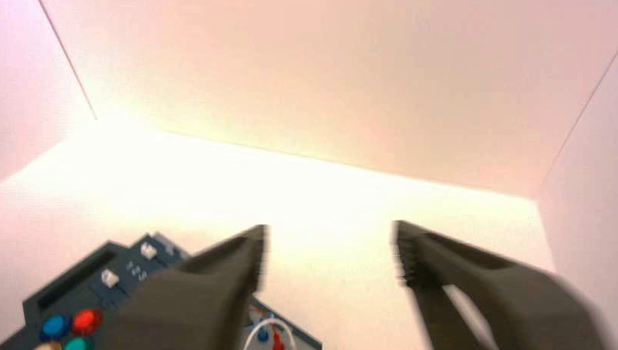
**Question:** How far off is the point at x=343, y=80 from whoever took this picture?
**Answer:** approximately 63.3 cm

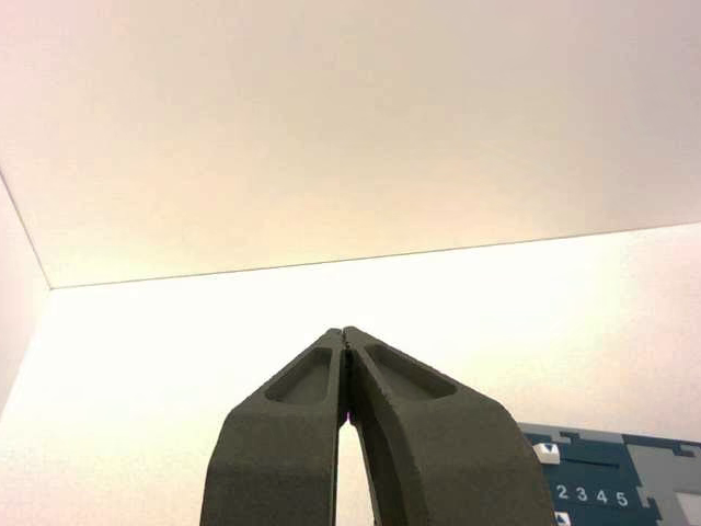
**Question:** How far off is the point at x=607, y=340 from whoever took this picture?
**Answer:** approximately 63.6 cm

